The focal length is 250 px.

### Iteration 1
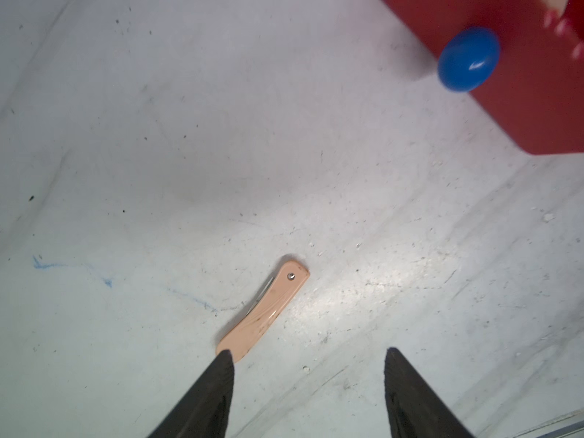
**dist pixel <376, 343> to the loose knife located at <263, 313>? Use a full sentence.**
The direct distance between pixel <376, 343> and the loose knife located at <263, 313> works out to 10 cm.

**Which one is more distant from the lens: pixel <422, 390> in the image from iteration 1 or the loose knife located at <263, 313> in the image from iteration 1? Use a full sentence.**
Of pixel <422, 390> in the image from iteration 1 and the loose knife located at <263, 313> in the image from iteration 1, the one farther from the camera is the loose knife located at <263, 313> in the image from iteration 1.

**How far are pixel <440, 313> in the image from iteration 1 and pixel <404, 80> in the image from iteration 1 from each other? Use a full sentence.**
Measured in 3D, the distance from pixel <440, 313> in the image from iteration 1 to pixel <404, 80> in the image from iteration 1 is 18 cm.


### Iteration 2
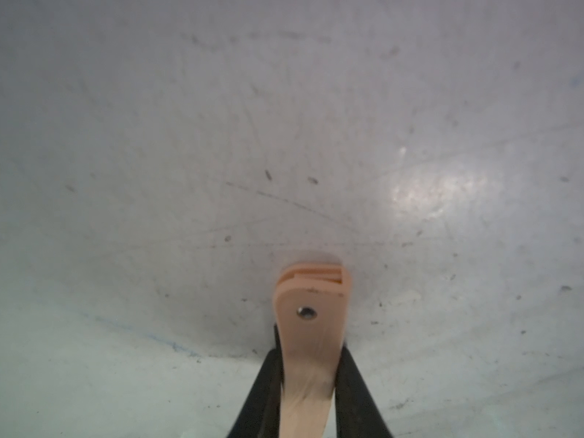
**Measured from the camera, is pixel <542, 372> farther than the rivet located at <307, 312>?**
yep

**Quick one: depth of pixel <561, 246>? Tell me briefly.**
Pixel <561, 246> appears at a camera distance of 6 cm.

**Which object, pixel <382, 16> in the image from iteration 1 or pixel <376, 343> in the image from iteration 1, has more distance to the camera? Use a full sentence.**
Between pixel <382, 16> in the image from iteration 1 and pixel <376, 343> in the image from iteration 1, the greater distance from the camera belongs to pixel <376, 343> in the image from iteration 1.


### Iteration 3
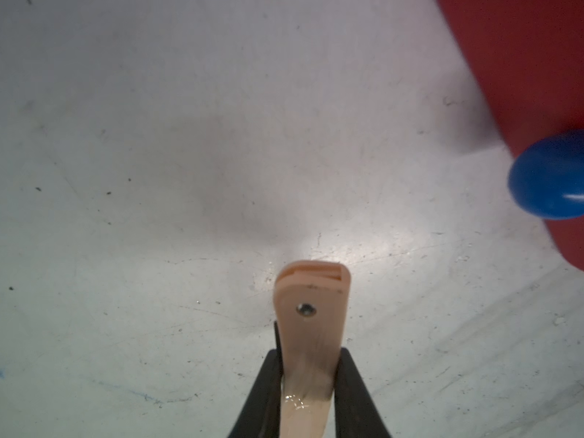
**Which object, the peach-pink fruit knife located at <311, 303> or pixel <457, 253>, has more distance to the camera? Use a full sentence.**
Comparing how far the peach-pink fruit knife located at <311, 303> and pixel <457, 253> are from the camera, the farther is pixel <457, 253>.

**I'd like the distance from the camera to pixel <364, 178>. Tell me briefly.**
The range from the camera to pixel <364, 178> is 12 cm.

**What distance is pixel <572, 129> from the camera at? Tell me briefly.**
The distance between the lens and pixel <572, 129> is 9 cm.

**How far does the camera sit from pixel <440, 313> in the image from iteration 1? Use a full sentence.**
The estimated depth of pixel <440, 313> in the image from iteration 1 from the camera is 21 cm.


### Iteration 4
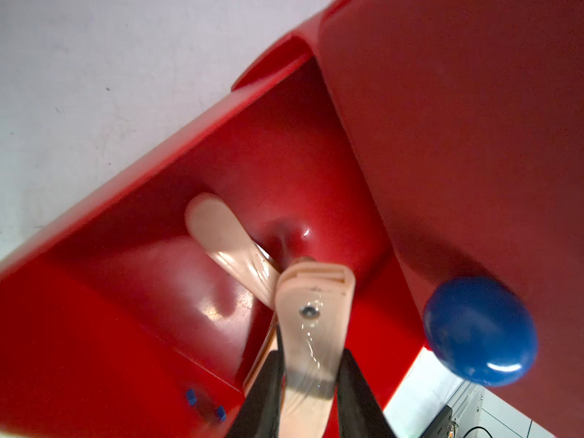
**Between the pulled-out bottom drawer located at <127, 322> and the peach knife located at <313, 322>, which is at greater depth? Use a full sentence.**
Measured from the camera, the farther of the pulled-out bottom drawer located at <127, 322> and the peach knife located at <313, 322> is the pulled-out bottom drawer.

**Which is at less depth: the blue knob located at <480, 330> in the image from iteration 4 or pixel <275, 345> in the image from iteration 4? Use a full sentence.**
Depth-wise, of the blue knob located at <480, 330> in the image from iteration 4 and pixel <275, 345> in the image from iteration 4, the nearer is the blue knob located at <480, 330> in the image from iteration 4.

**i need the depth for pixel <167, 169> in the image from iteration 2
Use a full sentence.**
From the look of it, pixel <167, 169> in the image from iteration 2 is 5 cm from the camera.

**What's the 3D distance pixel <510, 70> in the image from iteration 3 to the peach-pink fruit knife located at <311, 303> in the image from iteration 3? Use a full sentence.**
The 3D distance between pixel <510, 70> in the image from iteration 3 and the peach-pink fruit knife located at <311, 303> in the image from iteration 3 comes to 12 cm.

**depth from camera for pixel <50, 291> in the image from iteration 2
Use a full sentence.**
Pixel <50, 291> in the image from iteration 2 appears at a camera distance of 8 cm.

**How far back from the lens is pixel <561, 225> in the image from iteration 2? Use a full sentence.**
Pixel <561, 225> in the image from iteration 2 sits 6 cm from the camera.

